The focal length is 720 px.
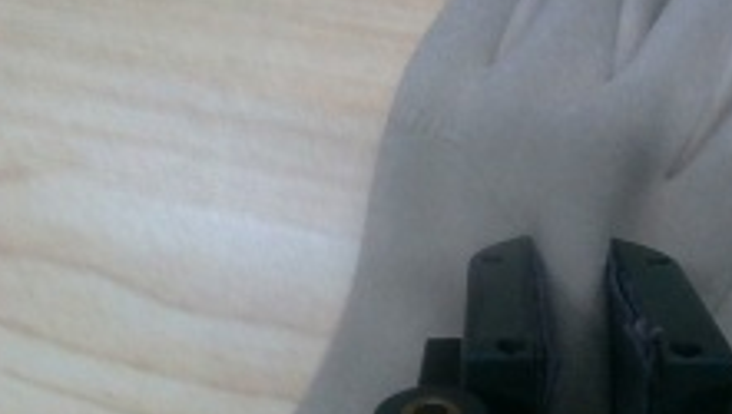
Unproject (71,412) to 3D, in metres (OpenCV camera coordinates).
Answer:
(-0.047, 0.034, 0.125)

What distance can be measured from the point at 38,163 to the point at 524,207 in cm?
9.5

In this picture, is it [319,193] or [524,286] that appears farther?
[319,193]

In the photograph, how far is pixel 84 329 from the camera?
5.21 inches

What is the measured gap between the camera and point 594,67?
0.430 feet

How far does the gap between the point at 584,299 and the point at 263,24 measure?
95 millimetres

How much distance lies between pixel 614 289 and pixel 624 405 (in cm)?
1.6

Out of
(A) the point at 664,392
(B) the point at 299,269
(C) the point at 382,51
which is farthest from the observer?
(C) the point at 382,51

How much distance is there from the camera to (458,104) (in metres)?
0.13

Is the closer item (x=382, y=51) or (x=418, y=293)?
(x=418, y=293)

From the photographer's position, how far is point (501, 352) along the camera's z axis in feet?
0.25

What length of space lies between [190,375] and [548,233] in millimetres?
64

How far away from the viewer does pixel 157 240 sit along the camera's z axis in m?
0.14

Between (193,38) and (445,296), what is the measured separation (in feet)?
0.28

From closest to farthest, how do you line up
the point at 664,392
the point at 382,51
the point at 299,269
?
the point at 664,392 → the point at 299,269 → the point at 382,51

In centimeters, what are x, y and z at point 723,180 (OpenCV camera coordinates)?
(5.8, -0.5, 11.1)

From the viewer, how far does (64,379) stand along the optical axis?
0.13 metres

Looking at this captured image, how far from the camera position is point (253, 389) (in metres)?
0.12

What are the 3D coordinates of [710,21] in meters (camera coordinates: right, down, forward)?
(0.065, -0.036, 0.131)

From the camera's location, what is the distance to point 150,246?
13.8 centimetres

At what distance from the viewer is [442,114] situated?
5.03 inches

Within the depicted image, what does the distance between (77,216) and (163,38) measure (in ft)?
0.14
